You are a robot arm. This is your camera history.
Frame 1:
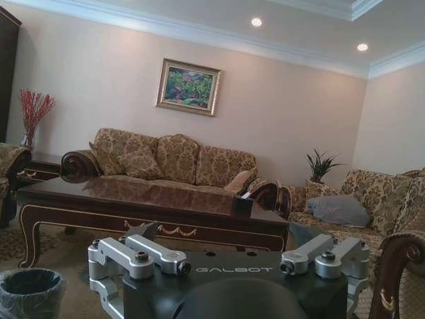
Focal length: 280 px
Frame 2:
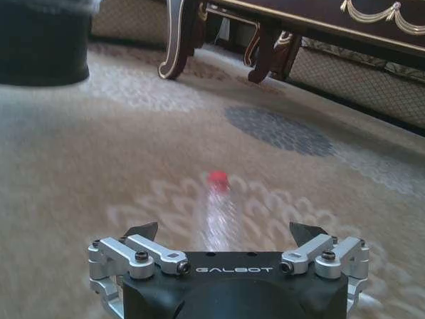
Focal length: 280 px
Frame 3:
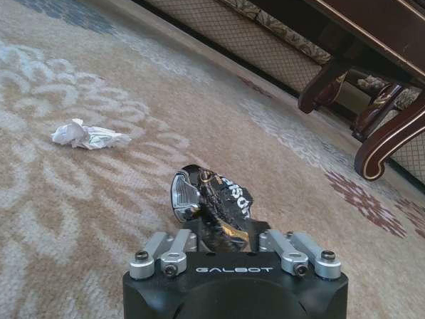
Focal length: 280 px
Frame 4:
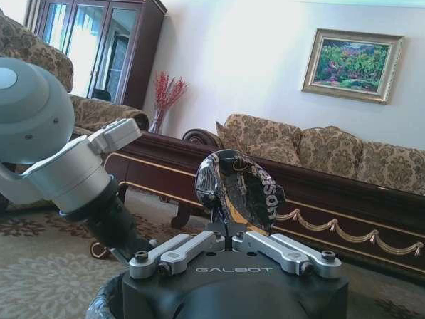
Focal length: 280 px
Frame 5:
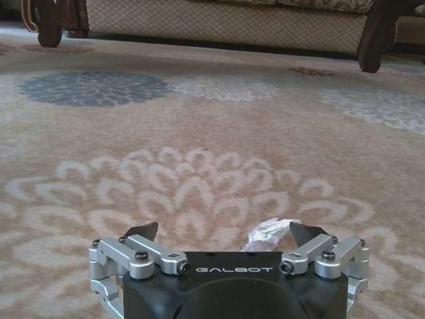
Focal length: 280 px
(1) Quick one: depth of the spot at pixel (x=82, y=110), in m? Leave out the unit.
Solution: 0.55
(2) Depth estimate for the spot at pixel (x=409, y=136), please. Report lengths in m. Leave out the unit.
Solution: 0.55
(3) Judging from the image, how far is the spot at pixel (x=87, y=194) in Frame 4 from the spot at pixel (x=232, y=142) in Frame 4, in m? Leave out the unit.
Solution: 2.06
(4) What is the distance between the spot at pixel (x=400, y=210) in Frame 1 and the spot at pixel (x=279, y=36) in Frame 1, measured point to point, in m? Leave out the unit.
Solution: 2.59
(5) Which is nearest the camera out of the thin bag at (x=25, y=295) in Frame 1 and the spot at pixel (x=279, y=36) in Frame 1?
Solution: thin bag at (x=25, y=295) in Frame 1
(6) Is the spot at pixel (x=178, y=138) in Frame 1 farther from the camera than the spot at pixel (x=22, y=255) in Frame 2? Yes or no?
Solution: Yes
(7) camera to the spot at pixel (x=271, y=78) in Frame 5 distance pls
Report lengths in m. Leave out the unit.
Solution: 0.98
